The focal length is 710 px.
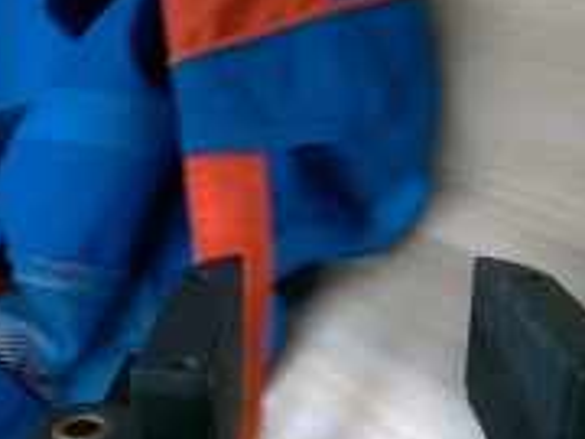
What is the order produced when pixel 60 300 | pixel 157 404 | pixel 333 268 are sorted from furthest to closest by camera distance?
pixel 60 300, pixel 333 268, pixel 157 404

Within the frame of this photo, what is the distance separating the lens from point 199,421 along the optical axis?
0.238 ft

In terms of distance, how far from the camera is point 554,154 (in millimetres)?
135

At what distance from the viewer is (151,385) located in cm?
7.2

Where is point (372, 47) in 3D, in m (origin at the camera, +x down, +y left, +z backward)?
(-0.035, -0.016, -0.145)

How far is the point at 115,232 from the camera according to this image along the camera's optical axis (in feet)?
0.59

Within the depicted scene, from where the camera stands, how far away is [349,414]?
146 millimetres

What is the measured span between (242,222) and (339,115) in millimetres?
29

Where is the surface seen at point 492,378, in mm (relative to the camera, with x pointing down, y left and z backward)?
(21, -27, -93)

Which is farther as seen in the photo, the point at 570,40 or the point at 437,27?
the point at 437,27

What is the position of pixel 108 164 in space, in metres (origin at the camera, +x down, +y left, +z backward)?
(-0.013, 0.045, -0.175)

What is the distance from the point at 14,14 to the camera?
269 millimetres

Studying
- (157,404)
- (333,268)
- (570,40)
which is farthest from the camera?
(333,268)

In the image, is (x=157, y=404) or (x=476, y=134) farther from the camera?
(x=476, y=134)

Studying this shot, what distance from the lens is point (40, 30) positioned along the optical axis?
25.6 cm

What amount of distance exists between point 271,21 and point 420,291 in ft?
0.20

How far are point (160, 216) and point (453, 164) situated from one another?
8.1 cm

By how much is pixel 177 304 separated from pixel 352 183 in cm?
6.8

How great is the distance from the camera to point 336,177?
0.486ft

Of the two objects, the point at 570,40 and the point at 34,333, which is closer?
the point at 570,40

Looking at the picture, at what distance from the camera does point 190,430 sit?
73 millimetres

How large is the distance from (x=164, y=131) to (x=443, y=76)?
68 millimetres

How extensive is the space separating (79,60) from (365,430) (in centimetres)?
11.1
